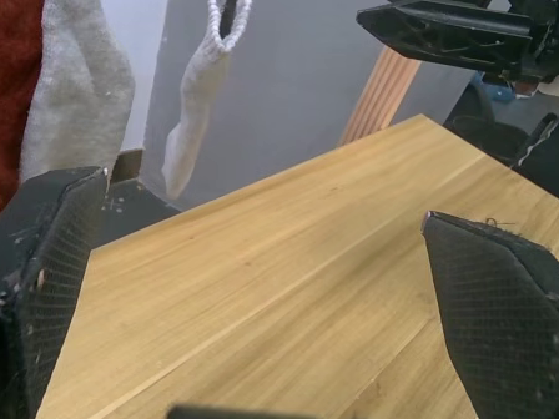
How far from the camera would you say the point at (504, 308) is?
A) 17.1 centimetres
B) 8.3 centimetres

B

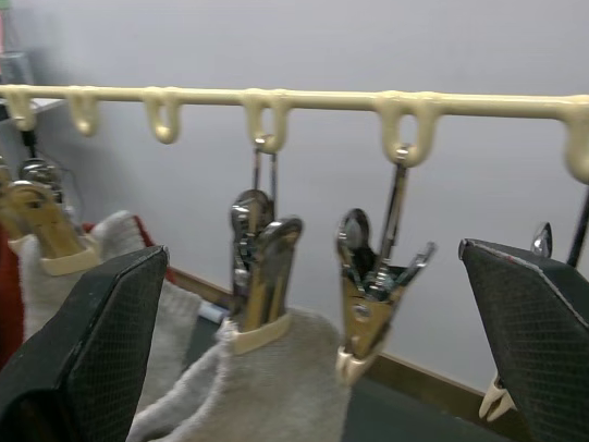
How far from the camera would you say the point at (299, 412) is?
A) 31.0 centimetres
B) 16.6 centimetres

B

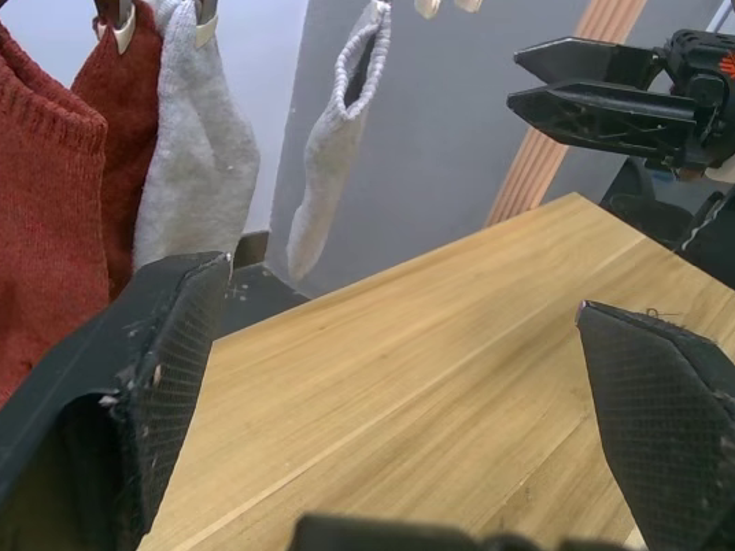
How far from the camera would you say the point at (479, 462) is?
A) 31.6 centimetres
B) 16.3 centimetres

A

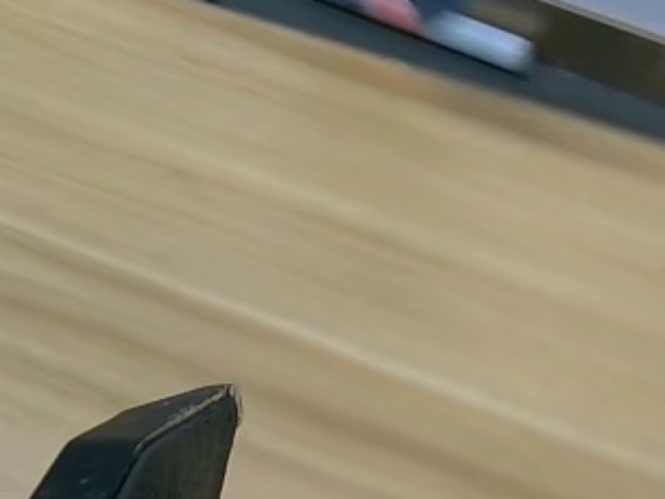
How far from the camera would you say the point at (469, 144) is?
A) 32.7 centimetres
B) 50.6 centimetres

A

